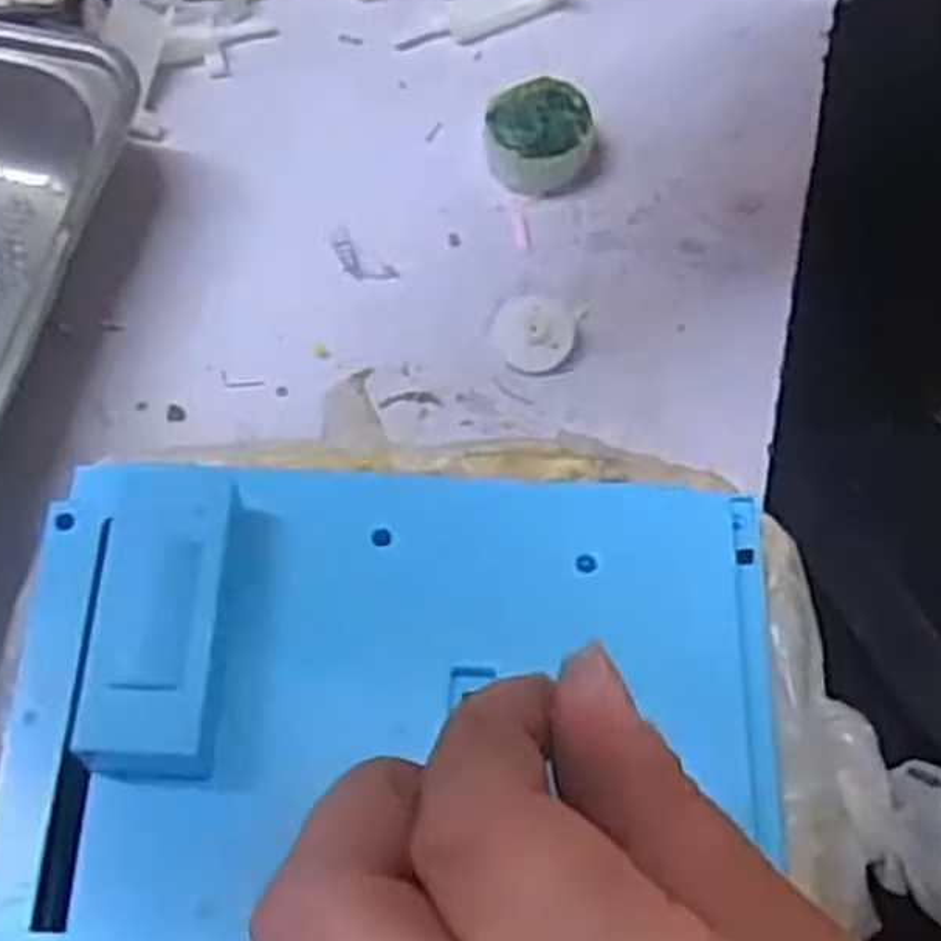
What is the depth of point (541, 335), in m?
0.335
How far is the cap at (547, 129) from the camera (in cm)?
36.0
